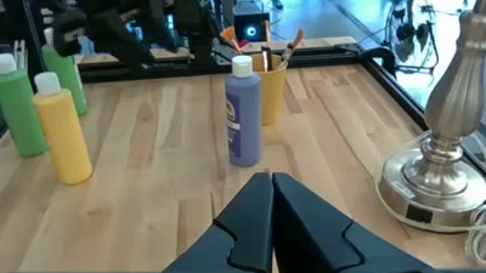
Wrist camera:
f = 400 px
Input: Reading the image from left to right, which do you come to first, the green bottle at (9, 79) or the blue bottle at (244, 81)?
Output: the green bottle
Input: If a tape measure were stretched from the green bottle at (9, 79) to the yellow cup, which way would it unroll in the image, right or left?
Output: right
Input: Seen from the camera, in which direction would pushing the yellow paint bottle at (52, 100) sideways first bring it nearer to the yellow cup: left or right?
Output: right
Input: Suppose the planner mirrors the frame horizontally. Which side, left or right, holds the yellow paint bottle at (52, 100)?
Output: right
